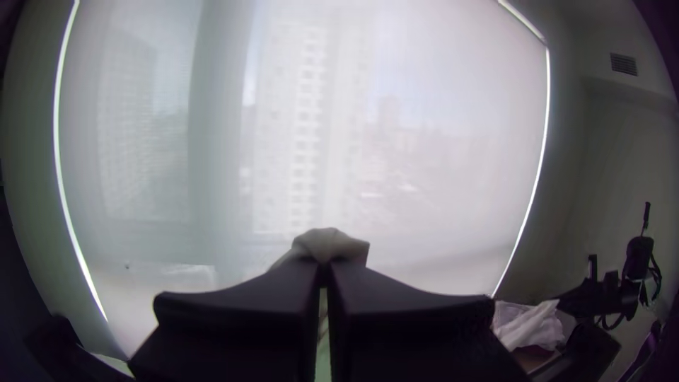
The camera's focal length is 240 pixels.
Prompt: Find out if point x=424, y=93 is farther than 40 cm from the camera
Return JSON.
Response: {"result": true}

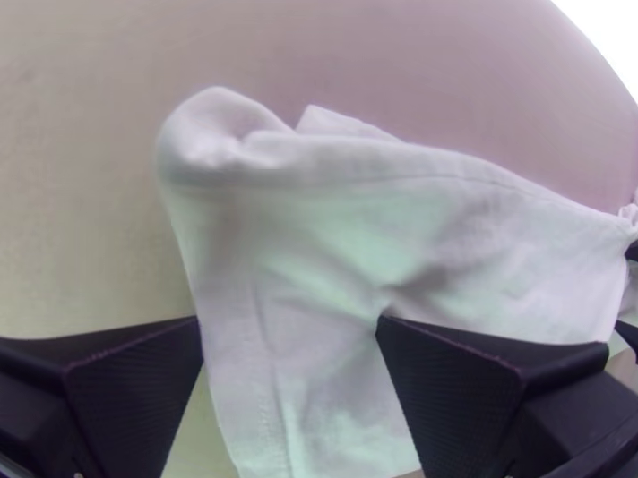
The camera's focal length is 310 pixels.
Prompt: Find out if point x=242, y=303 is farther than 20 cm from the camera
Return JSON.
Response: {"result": false}

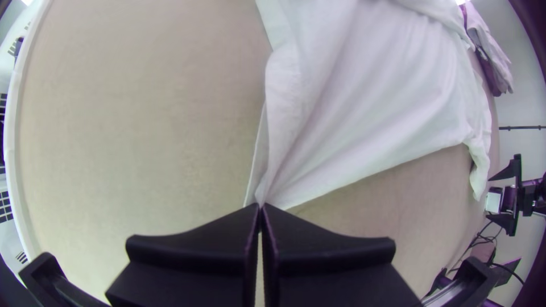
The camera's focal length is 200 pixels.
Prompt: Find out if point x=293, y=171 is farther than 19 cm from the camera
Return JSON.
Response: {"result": false}

